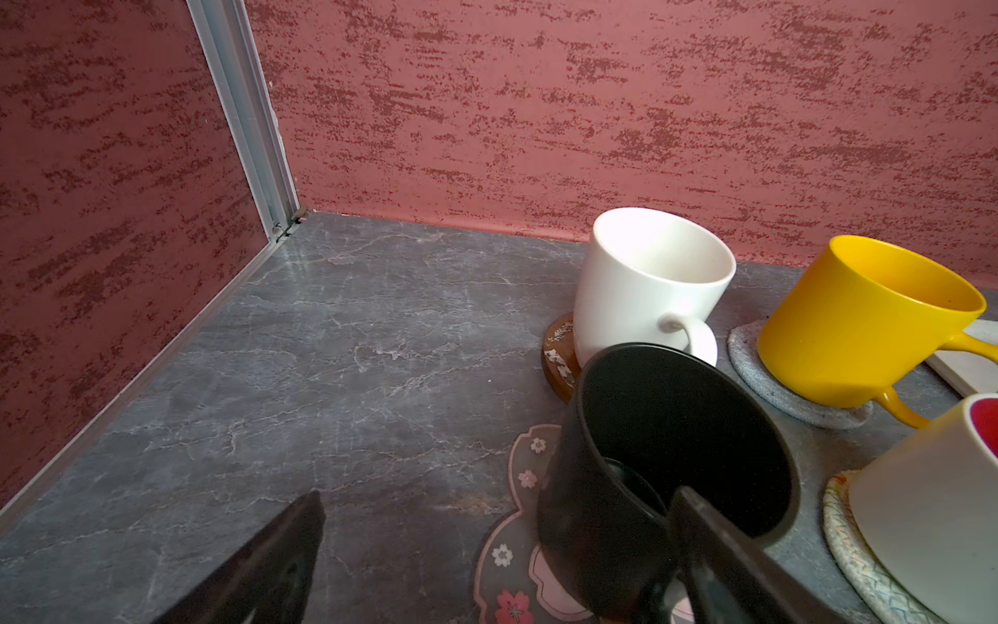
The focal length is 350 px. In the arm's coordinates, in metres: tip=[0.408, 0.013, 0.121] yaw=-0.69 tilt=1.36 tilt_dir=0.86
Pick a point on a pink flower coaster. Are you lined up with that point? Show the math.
Pink flower coaster: at (513, 567)
Spot straight below the gripper: below the picture
Gap right in the picture ≈ 0.021 m
Gap up in the picture ≈ 0.022 m
Picture right, in the arm's axes = (cos(yaw), sin(yaw)) = (cos(-0.69), sin(-0.69)) = (0.771, -0.637)
Picture up, in the arm's axes = (-sin(yaw), cos(yaw)) = (0.637, 0.771)
Move = gap right × picture right + gap up × picture up = 0.021 × (0.771, -0.637) + 0.022 × (0.637, 0.771) = (0.030, 0.004) m
New position = tip + move = (0.408, 0.013) + (0.030, 0.004) = (0.438, 0.017) m
Length of the move = √(0.030² + 0.004²) = 0.030 m
Lined up (within 0.02 m)? 0.030 ≥ 0.02, so no
